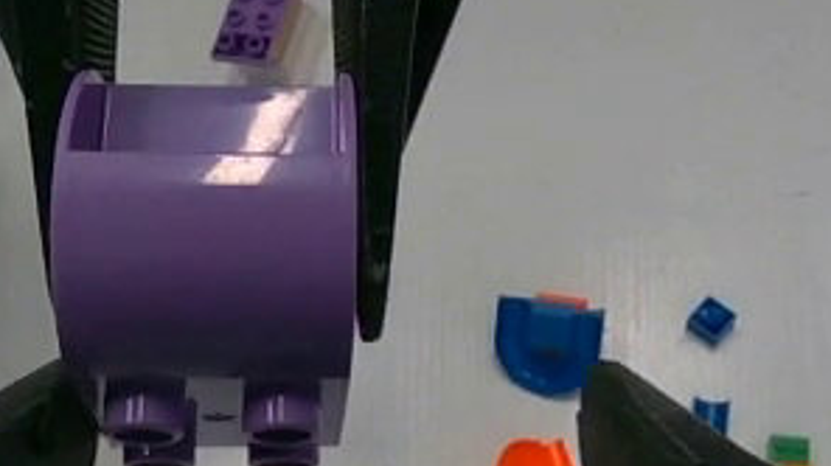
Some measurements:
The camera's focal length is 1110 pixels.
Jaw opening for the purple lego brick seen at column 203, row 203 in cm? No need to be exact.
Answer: 3
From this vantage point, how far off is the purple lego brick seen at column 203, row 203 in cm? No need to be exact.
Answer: 12
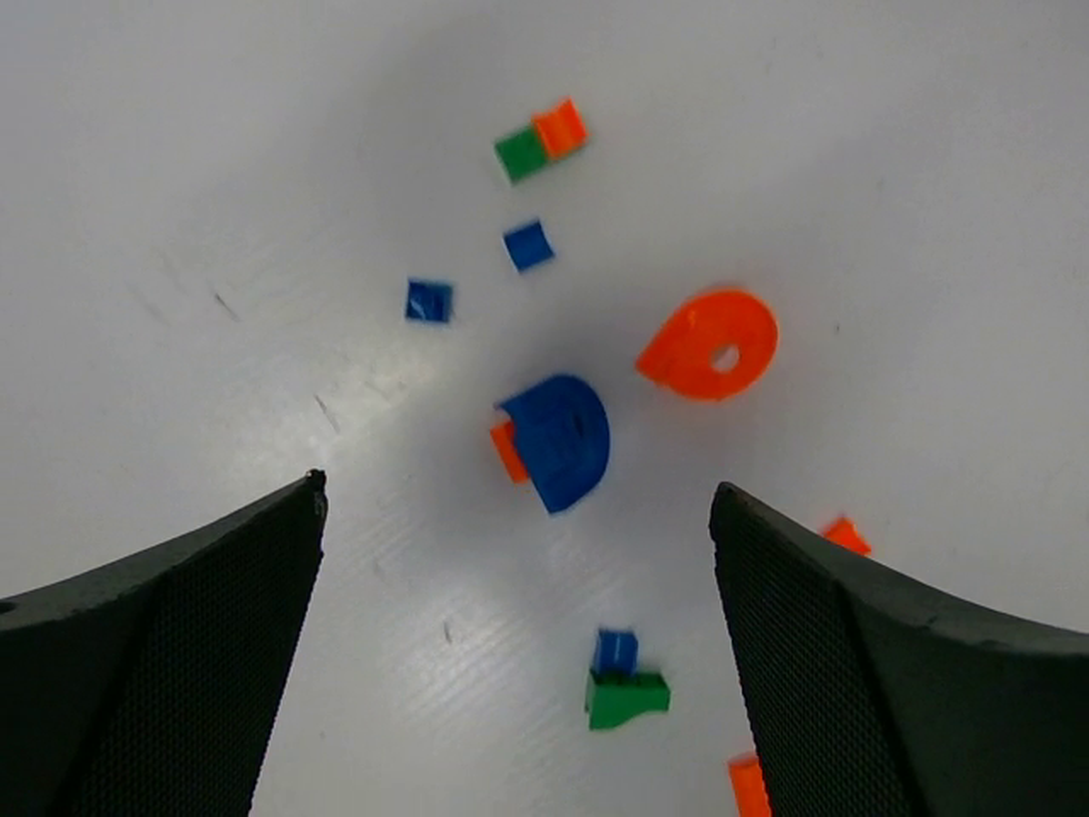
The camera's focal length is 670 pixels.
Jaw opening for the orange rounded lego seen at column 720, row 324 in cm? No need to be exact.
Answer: 5
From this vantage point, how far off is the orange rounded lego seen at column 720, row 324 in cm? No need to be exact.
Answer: 26
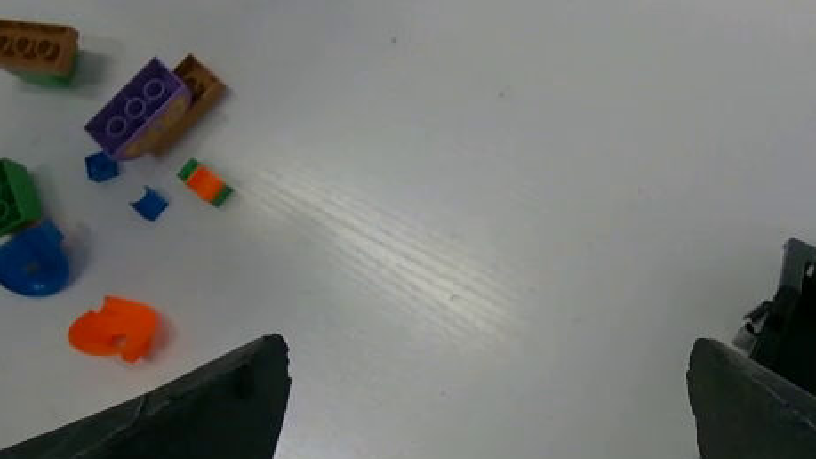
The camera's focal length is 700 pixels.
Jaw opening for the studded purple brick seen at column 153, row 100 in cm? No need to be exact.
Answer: 4
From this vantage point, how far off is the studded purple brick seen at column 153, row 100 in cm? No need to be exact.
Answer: 43
